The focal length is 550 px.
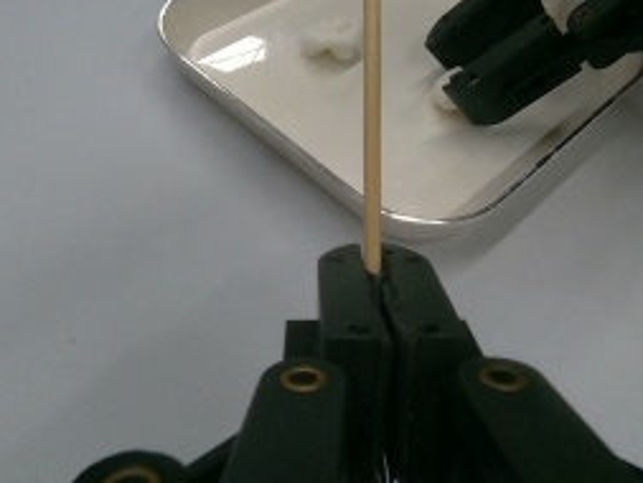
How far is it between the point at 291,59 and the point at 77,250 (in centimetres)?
11.5

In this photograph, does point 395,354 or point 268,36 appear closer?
point 395,354

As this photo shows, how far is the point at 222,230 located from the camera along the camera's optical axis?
0.18m

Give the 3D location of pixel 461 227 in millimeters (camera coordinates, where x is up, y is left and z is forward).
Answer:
(4, -42, 167)

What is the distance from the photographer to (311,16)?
0.25 meters

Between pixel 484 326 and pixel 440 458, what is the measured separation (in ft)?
0.31

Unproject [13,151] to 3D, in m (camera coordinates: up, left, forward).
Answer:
(0.031, 0.107, 0.191)

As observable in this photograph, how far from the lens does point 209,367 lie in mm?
149

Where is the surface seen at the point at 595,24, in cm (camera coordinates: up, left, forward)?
(6.3, -8.0, 16.3)

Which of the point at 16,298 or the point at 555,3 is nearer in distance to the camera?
the point at 16,298

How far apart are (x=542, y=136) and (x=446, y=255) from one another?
0.230 feet

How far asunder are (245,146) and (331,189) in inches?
1.66

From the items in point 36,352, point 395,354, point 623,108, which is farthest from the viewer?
point 623,108

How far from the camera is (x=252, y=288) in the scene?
0.17m

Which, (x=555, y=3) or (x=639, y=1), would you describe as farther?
(x=555, y=3)

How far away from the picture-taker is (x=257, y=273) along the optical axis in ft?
0.55

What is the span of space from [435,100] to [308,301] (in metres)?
0.10

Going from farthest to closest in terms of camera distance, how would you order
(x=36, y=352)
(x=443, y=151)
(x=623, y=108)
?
(x=623, y=108), (x=443, y=151), (x=36, y=352)

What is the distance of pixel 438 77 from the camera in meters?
0.23

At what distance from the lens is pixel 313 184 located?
19.0 centimetres

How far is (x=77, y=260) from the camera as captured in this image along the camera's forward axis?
0.17 m

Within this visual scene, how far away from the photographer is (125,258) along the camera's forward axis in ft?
0.55

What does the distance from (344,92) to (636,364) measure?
0.14m
